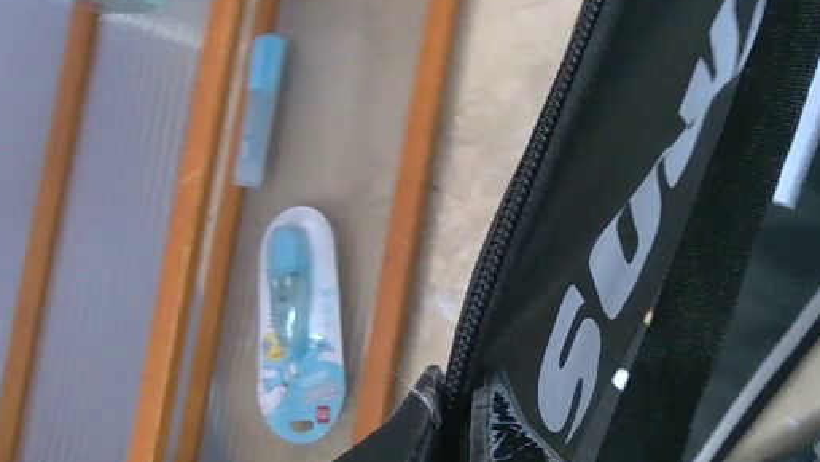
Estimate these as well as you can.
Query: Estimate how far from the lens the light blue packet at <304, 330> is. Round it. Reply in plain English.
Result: About 49 centimeters from the camera.
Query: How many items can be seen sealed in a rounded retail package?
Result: Just one
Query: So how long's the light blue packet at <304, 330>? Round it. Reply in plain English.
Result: 17 centimeters, roughly.
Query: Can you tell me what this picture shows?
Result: A black zippered fabric item with big pale letters lies beside orange-brown bars, near a light blue packaged item and a slim light blue tube-like object.
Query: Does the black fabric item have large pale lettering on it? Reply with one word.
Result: Yes
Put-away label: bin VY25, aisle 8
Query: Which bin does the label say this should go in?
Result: It should go in bin VY25.
